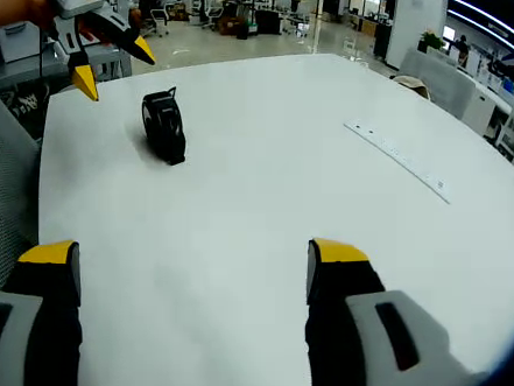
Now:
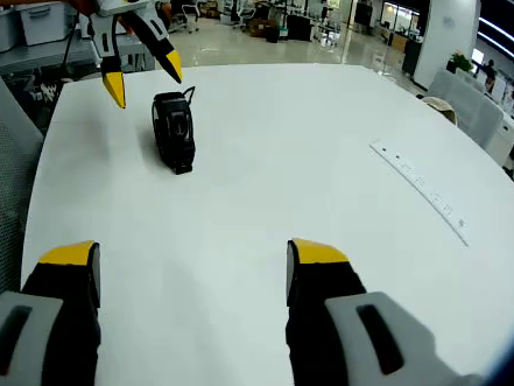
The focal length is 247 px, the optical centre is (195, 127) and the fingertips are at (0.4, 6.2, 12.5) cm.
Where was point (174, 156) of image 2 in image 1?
[167, 150]
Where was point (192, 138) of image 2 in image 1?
[182, 131]
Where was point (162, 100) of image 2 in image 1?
[152, 100]
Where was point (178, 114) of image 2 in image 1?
[168, 110]
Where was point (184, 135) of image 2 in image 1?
[175, 129]
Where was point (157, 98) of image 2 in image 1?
[147, 98]
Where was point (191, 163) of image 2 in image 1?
[183, 154]
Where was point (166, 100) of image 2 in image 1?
[155, 99]
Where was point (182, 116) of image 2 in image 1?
[172, 111]
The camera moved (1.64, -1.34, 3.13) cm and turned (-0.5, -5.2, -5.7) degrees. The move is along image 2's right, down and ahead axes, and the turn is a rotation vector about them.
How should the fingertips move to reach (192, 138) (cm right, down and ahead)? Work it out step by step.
Same point in image 1: (182, 131)
Lens distortion: small
Corrected for the turn = (182, 131) rotated by (0.5, 5.2, 5.7) degrees = (204, 129)
Disparity in x = 204 - 192 = 12 px
Pixels from centre = 204 - 195 = 9 px
Depth = (focal length * move right - pixels from centre * move ahead) / disparity = (247 * 1.64 - 9 * 3.13) / 12 = (405.08 - 28.17) / 12 = 376.91 / 12 = 31.4 cm
Right of the camera = (x - centre x) * depth / focal length = (192 - 195) * 31.4 / 247 = -0.4 cm
Down from the camera = (y - centre y) * depth / focal length = (138 - 127) * 31.4 / 247 = 1.4 cm
Offset = (right, down, depth) - fingertips = (-0.4, 1.4, 31.4) - (0.4, 6.2, 12.5) = (-0.8, -4.8, 18.9) cm
Is that point where the fingertips would close? no
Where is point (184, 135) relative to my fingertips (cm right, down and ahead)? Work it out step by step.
Same point in image 1: (175, 129)
Lens distortion: small
Corrected for the turn = (175, 129) rotated by (0.5, 5.2, 5.7) degrees = (197, 126)
Disparity in x = 197 - 184 = 13 px
Pixels from centre = 197 - 195 = 2 px
Depth = (focal length * move right - pixels from centre * move ahead) / disparity = (247 * 1.64 - 2 * 3.13) / 13 = (405.08 - 6.26) / 13 = 398.82 / 13 = 30.7 cm
Right of the camera = (x - centre x) * depth / focal length = (184 - 195) * 30.7 / 247 = -1.4 cm
Down from the camera = (y - centre y) * depth / focal length = (135 - 127) * 30.7 / 247 = 1.0 cm
Offset = (right, down, depth) - fingertips = (-1.4, 1.0, 30.7) - (0.4, 6.2, 12.5) = (-1.8, -5.2, 18.2) cm
Is that point where the fingertips would close? no
